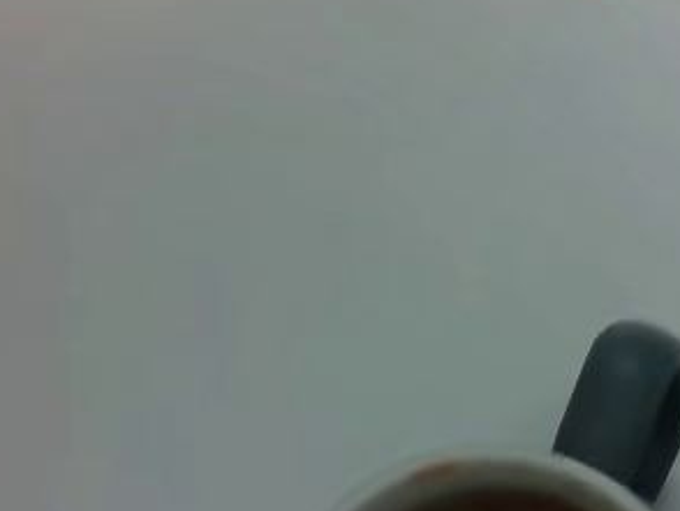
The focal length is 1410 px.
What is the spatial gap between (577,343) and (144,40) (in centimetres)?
15.0

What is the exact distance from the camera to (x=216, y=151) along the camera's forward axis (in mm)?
380

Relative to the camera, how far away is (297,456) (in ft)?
1.13

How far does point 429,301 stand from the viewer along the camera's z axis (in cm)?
34.9

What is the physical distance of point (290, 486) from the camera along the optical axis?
34.2cm

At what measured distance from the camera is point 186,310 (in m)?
0.37

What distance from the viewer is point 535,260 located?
1.136 ft

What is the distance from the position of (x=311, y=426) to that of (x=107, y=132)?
0.10 m

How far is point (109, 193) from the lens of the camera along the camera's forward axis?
0.38 meters

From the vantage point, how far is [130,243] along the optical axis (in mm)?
377

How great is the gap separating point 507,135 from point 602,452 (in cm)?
11.8

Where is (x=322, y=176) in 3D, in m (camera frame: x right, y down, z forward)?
(-0.005, -0.020, 0.369)

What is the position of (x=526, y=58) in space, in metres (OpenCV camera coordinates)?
(0.047, -0.050, 0.366)

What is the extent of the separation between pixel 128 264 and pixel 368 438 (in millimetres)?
83

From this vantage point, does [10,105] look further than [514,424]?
Yes

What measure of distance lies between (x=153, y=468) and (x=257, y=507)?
30 millimetres

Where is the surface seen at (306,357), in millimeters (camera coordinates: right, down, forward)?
(-8, 26, 353)

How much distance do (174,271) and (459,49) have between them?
3.69 inches

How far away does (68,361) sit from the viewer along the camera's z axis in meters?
0.37
